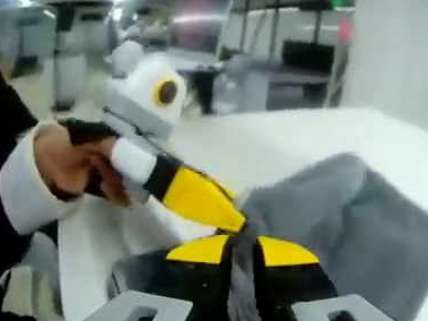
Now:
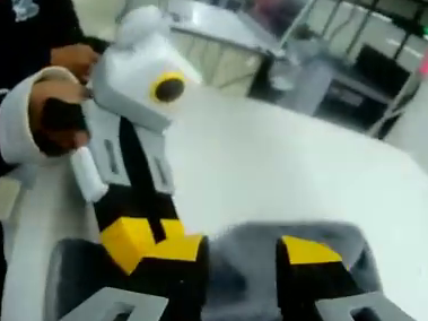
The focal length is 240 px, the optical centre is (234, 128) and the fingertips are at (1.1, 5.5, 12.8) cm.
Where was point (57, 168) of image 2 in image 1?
[77, 212]
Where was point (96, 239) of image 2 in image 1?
[141, 251]
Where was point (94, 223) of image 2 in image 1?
[131, 240]
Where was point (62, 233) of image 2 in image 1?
[110, 257]
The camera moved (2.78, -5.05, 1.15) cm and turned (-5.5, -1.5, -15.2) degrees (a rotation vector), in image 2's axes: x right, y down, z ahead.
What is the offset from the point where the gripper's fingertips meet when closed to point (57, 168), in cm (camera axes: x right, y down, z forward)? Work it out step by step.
Same point in image 1: (77, 212)
Lens distortion: too large to triangulate
Depth by eye: about 24.6 cm
Right of the camera: about -23.1 cm
Down from the camera: about 5.3 cm
Offset = (right, down, depth) - fingertips = (-23.1, 5.3, 24.6) - (1.1, 5.5, 12.8) = (-24.2, -0.2, 11.8) cm
Between the fingers? no
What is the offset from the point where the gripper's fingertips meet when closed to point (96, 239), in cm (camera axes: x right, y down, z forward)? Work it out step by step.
Same point in image 1: (141, 251)
Lens distortion: too large to triangulate
Depth by eye: about 19.5 cm
Right of the camera: about -14.0 cm
Down from the camera: about 11.3 cm
Offset = (right, down, depth) - fingertips = (-14.0, 11.3, 19.5) - (1.1, 5.5, 12.8) = (-15.1, 5.8, 6.7) cm
Between the fingers? no
